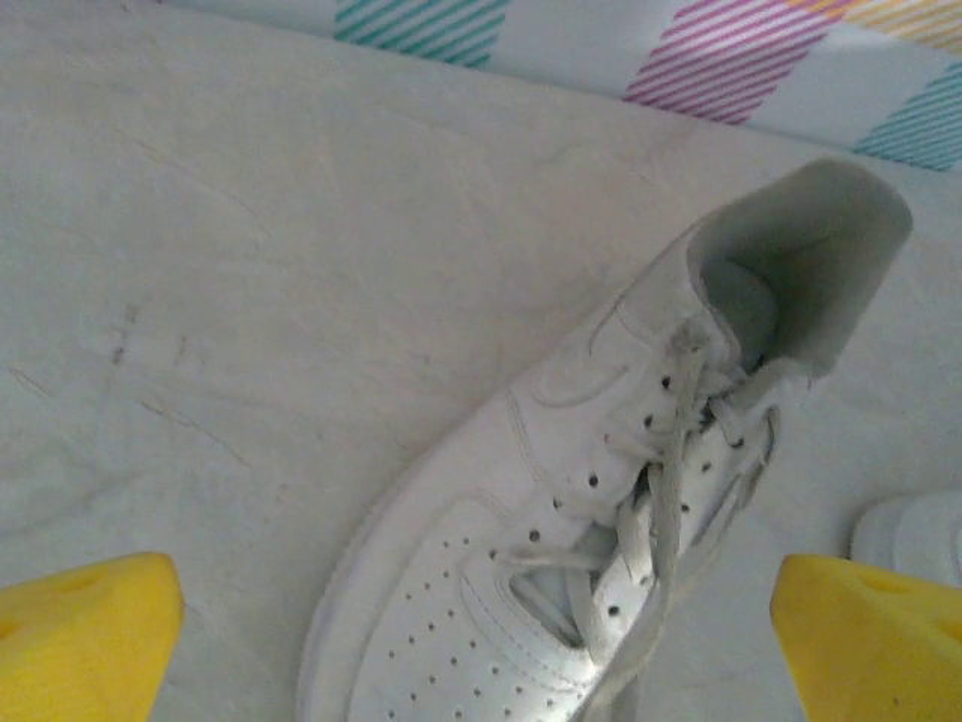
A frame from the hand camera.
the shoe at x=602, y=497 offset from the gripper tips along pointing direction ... 3 inches
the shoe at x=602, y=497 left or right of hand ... right
